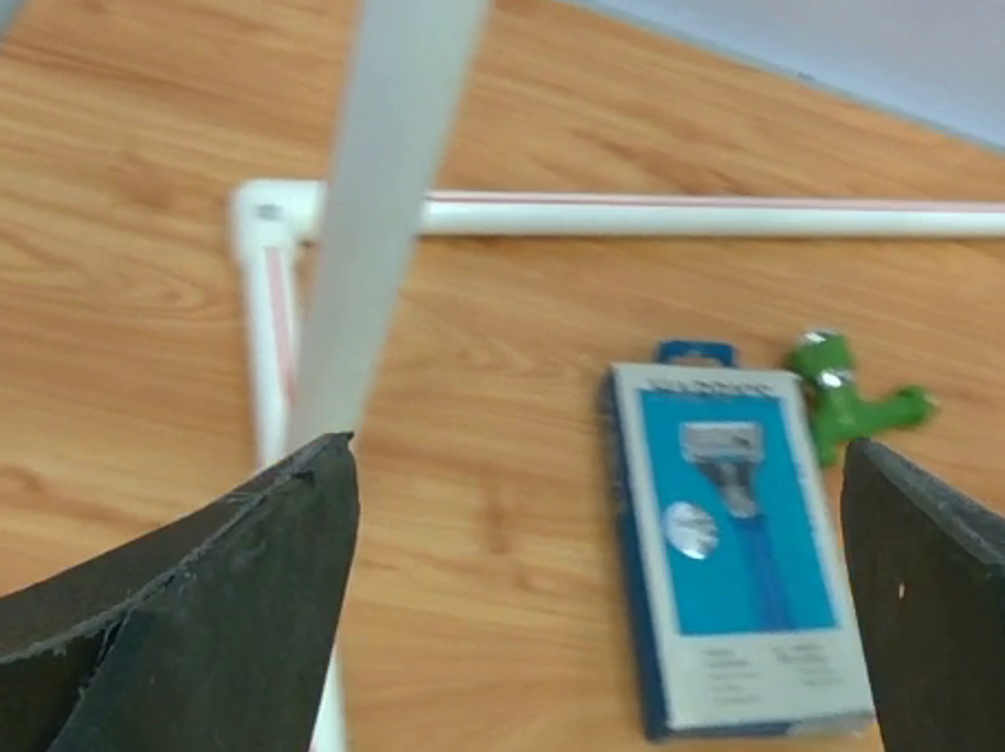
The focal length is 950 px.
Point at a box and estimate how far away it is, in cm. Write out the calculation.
Location: (744, 623)
Edges: (712, 368), (760, 735)
Size in the image = sqrt((760 - 712)**2 + (735 - 368)**2) = 370 px
Actual size ~ 19.1 cm
Distance = focal length * actual size / size in the image = 950 * 19.1 / 370 = 49.0 cm
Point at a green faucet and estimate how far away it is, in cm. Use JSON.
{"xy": [911, 401], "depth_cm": 58.4}
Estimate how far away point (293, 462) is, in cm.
12.7
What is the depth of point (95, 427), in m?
0.433
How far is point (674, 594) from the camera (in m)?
0.454
